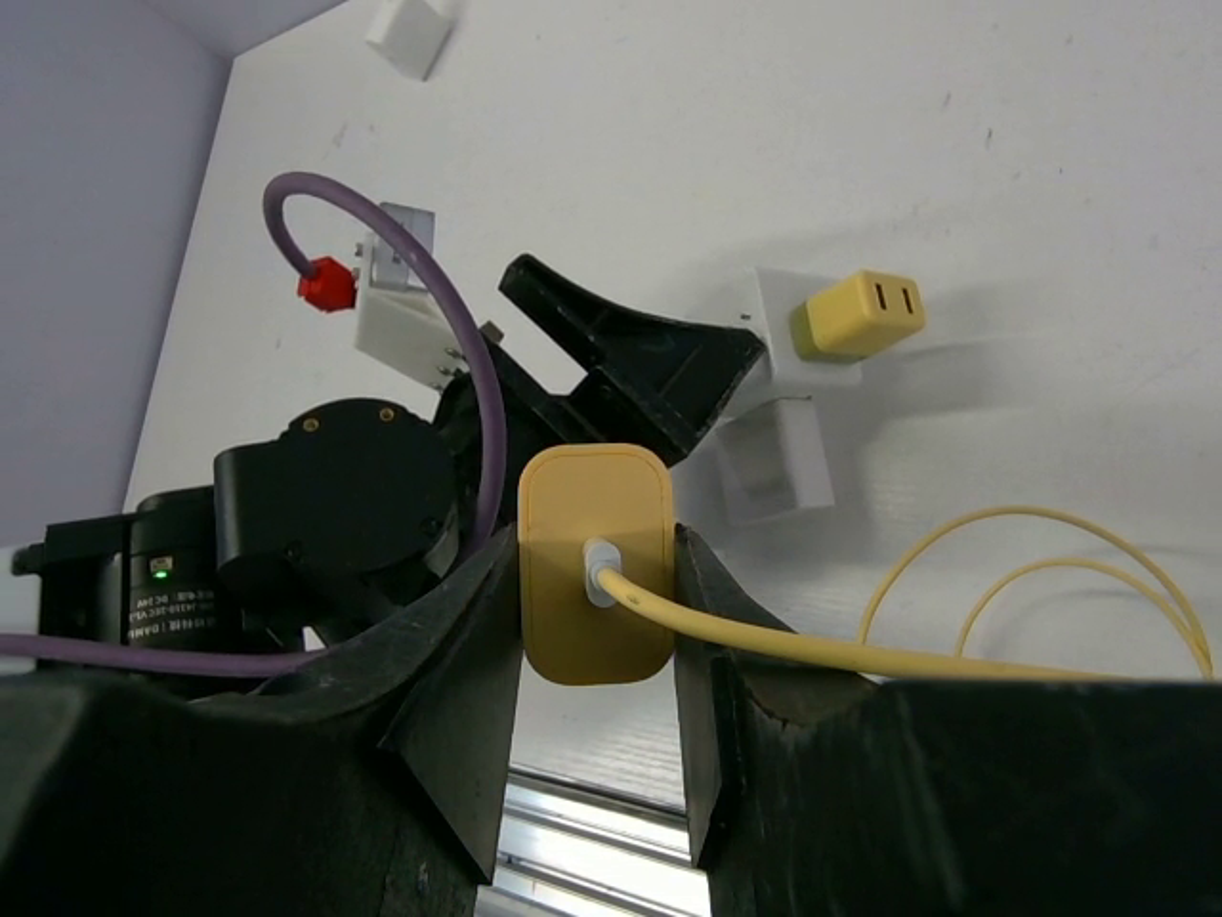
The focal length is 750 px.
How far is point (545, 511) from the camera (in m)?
0.133
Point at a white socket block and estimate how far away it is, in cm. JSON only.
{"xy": [409, 29], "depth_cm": 65.7}
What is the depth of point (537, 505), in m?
0.133
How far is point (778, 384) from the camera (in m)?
0.352
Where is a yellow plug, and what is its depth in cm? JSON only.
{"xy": [867, 314], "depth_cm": 32.2}
